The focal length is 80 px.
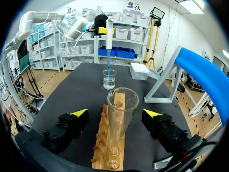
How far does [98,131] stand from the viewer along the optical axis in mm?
189

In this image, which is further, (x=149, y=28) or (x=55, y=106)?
(x=149, y=28)

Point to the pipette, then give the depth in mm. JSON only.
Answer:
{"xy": [109, 34], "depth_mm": 227}

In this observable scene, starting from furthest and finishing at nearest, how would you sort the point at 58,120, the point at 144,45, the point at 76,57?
the point at 76,57 → the point at 144,45 → the point at 58,120

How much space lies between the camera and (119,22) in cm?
120.0

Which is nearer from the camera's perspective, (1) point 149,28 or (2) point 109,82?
(2) point 109,82

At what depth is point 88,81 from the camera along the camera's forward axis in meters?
0.412

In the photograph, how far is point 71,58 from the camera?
2033 millimetres

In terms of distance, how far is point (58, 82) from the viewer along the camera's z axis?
1547 millimetres

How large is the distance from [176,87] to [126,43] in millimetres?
2088

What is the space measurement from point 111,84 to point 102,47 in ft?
6.007

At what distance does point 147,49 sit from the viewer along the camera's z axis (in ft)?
4.672

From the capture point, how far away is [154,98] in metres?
0.316

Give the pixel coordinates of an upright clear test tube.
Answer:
[121,108]

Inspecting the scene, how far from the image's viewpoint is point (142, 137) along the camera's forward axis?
0.187 m

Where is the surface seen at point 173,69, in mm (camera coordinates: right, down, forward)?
(2144, -527, 2150)

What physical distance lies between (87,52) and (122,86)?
1.678m

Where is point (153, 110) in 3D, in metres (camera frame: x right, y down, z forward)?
(0.160, 0.113, 0.279)

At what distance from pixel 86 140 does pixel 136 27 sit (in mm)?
2180
